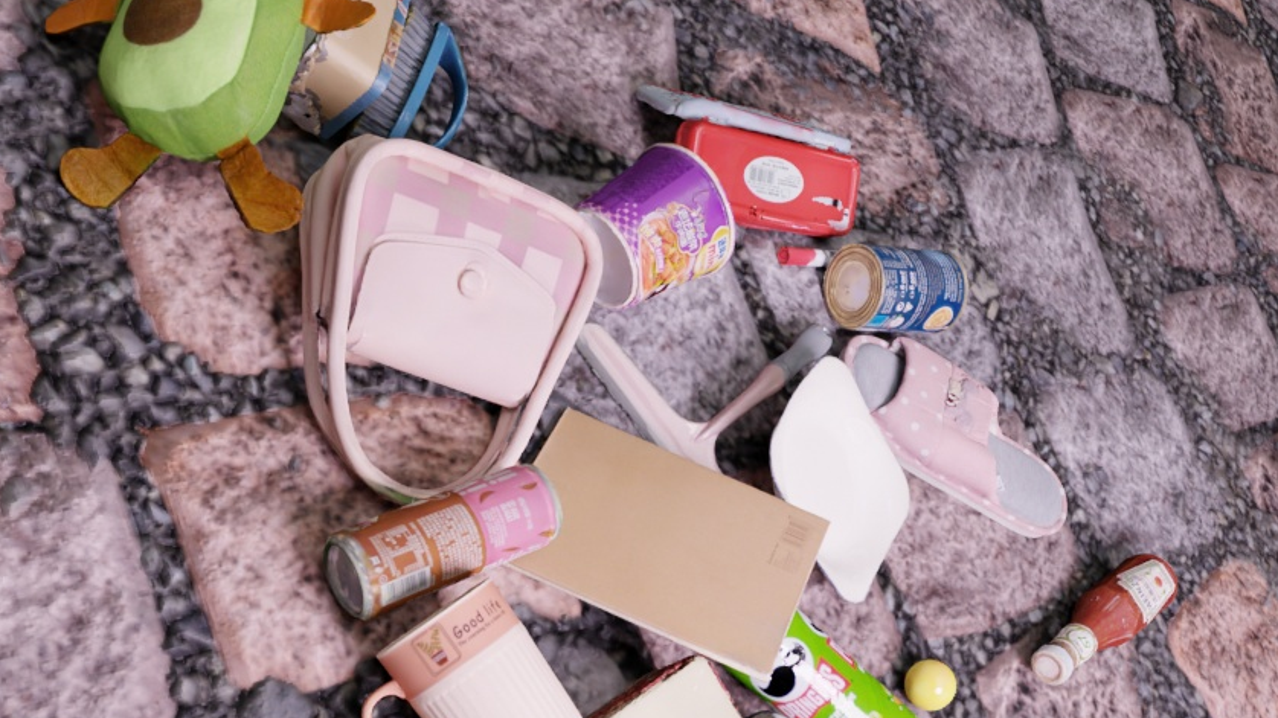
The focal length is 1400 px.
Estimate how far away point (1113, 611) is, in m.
1.225
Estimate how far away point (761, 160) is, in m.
1.173
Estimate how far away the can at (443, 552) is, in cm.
88.4
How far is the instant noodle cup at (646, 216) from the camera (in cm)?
106.7
